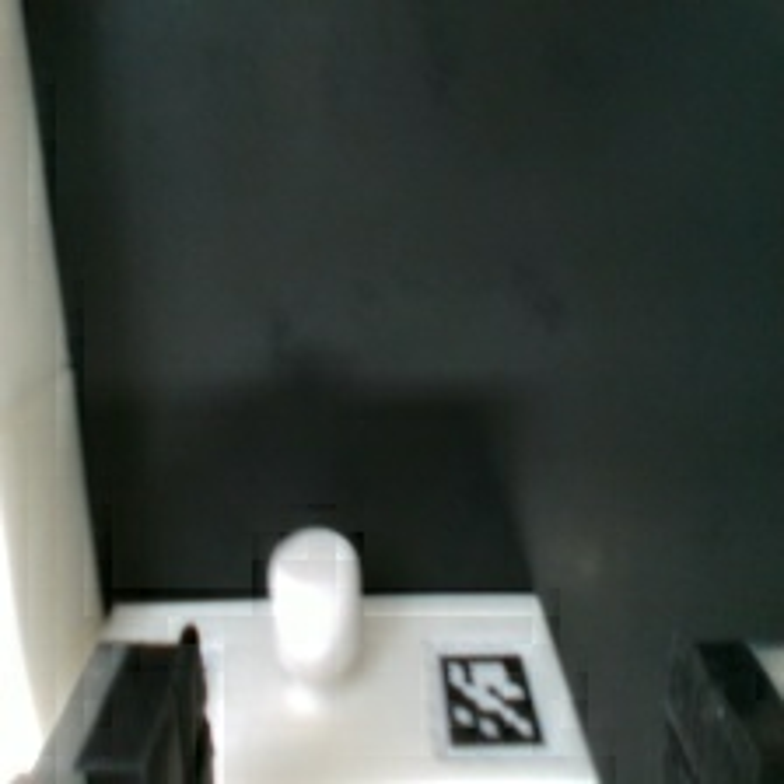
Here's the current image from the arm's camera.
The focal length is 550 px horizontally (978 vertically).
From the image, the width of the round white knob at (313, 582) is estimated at 0.018 m.
